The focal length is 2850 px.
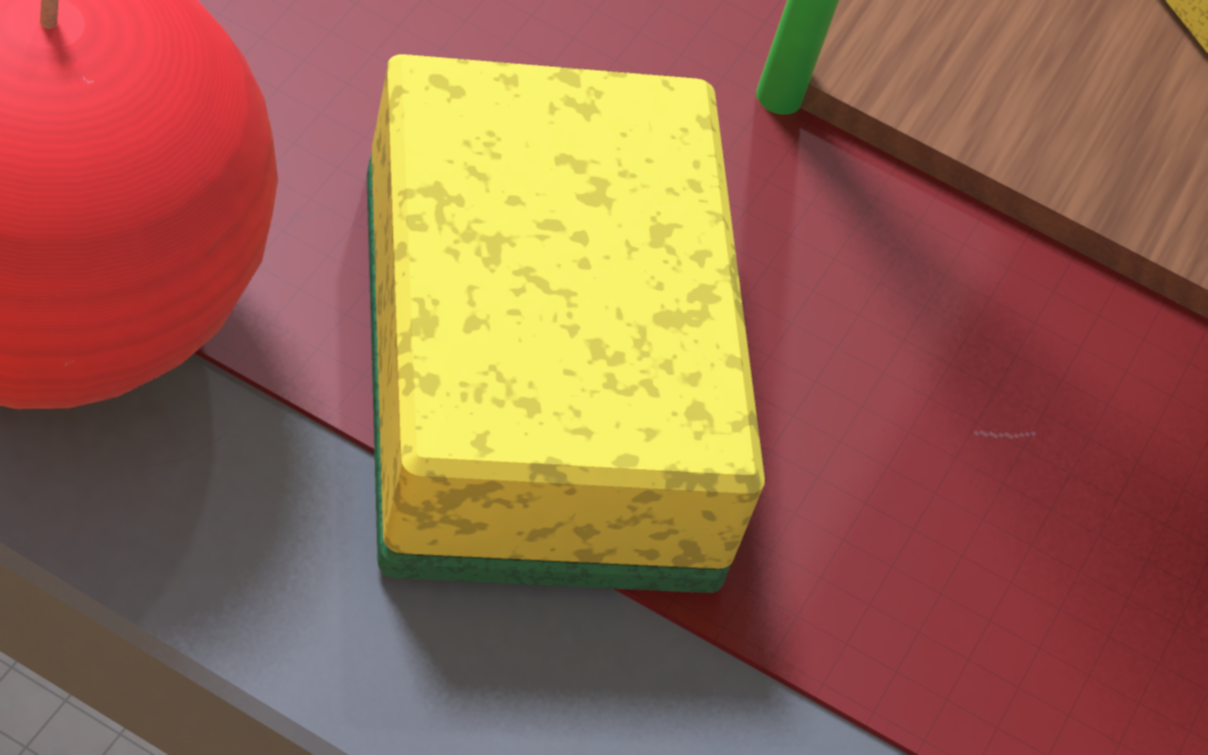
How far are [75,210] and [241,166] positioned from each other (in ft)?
0.094

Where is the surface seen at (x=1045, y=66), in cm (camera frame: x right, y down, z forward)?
(8.2, -5.8, 53.1)

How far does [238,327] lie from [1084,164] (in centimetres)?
15.9

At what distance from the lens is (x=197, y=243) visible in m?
0.413

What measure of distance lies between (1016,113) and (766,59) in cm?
4.7

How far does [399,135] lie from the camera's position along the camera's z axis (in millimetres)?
457

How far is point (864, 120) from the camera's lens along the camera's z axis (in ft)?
1.692

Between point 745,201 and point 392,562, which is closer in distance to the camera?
point 392,562

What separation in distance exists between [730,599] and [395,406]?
0.209 ft

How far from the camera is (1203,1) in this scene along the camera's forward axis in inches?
21.10

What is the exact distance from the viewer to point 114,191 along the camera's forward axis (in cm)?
40.3

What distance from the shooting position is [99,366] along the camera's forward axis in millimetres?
418

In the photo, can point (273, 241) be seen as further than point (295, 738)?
Yes

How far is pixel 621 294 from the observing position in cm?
44.5

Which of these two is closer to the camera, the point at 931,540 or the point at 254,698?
the point at 254,698

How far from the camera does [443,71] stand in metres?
0.467

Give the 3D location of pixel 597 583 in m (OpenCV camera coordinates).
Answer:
(-0.001, 0.032, 0.446)
